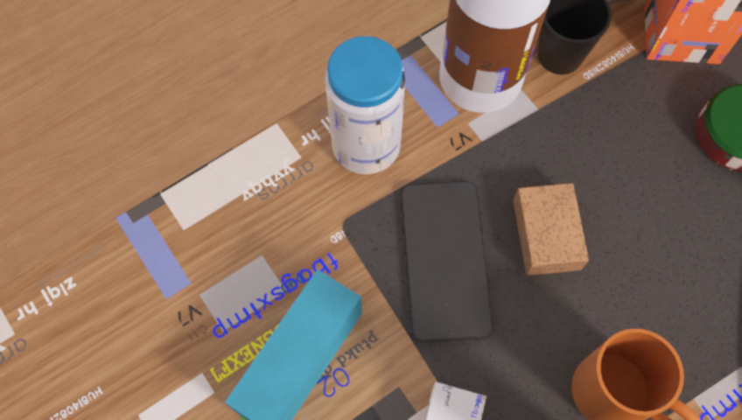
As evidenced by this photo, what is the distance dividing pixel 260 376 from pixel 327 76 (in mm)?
264

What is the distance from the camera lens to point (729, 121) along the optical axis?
0.832 m

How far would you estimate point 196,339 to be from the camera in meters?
0.791

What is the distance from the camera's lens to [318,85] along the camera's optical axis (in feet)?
5.343

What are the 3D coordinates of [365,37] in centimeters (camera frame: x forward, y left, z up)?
(73.1, 0.5, 14.9)

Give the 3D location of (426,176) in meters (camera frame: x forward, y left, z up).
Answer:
(0.849, -0.056, 0.034)

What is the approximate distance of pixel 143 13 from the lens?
1689 mm

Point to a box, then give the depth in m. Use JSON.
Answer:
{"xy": [549, 229], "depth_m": 0.794}

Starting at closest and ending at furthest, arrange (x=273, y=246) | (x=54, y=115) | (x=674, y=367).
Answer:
(x=674, y=367)
(x=273, y=246)
(x=54, y=115)

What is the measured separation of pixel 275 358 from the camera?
28.44 inches

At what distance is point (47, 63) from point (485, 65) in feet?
3.740

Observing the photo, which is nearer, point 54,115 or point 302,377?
point 302,377

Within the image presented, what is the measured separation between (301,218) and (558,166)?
264 millimetres

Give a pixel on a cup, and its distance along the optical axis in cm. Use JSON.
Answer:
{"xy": [572, 26], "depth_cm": 88.8}

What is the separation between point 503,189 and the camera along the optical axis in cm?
84.4

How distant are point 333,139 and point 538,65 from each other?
0.244 meters

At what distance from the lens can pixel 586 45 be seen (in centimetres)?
82.6

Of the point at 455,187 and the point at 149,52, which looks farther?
the point at 149,52

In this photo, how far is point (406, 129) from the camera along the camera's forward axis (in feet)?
2.854
